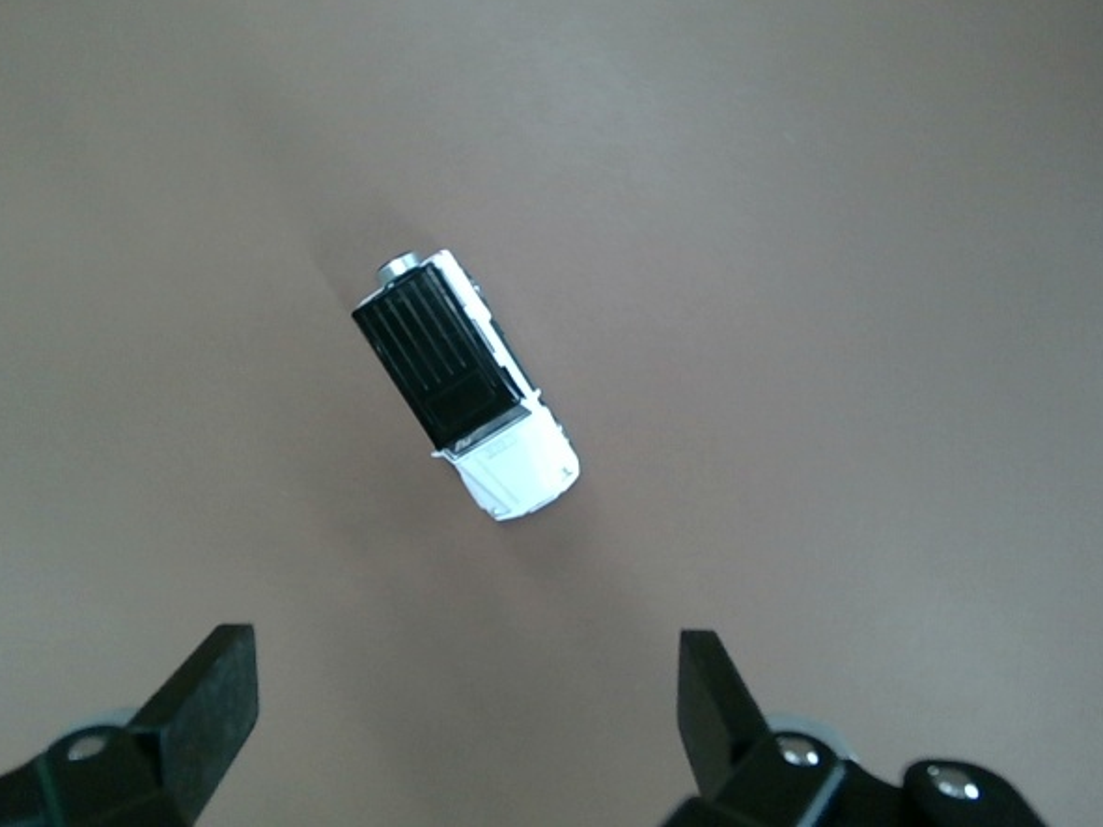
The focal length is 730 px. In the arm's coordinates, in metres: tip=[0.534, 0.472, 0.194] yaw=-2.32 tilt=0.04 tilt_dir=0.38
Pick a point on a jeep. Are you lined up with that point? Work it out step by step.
Jeep: at (461, 387)
Going straight down, the gripper lands at: (508, 479)
Offset right in the image ≈ -0.018 m
Offset up in the image ≈ 0.045 m
Image right, in the arm's axes = (cos(yaw), sin(yaw)) = (cos(-2.32), sin(-2.32)) = (-0.681, -0.732)
Image up, in the arm's axes = (-sin(yaw), cos(yaw)) = (0.732, -0.681)
Move = offset right * image right + offset up * image up = -0.018 * (-0.681, -0.732) + 0.045 * (0.732, -0.681) = (0.045, -0.017) m
New position = tip + move = (0.534, 0.472) + (0.045, -0.017) = (0.579, 0.455) m
Length of the move = sqrt(0.045^2 + (-0.017)^2) = 0.048 m
Lined up (within 0.02 m)? 0.048 >= 0.02, so no
